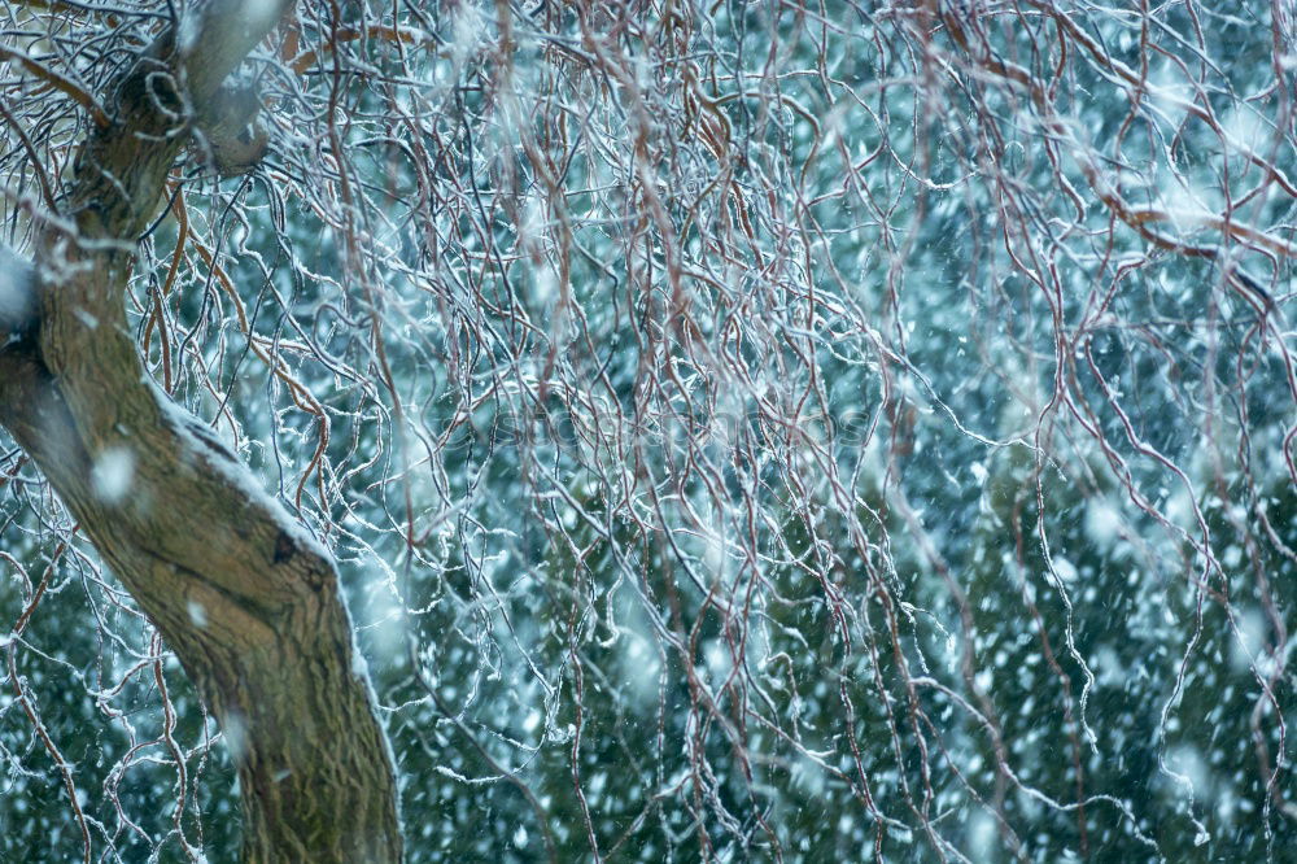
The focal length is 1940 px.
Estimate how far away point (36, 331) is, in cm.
222.0
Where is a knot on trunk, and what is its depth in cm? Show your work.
Position in the image: (231, 131)
Edge pixels: (225, 175), (237, 84)
Apparent span = sqrt((237 - 225)^2 + (175 - 84)^2) = 92 px
Physical span: about 11.0 cm
Depth = focal length * physical span / apparent span = 1940 * 11.0 / 92 = 232.0 cm
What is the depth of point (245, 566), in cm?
221.5
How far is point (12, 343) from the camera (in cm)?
221.5
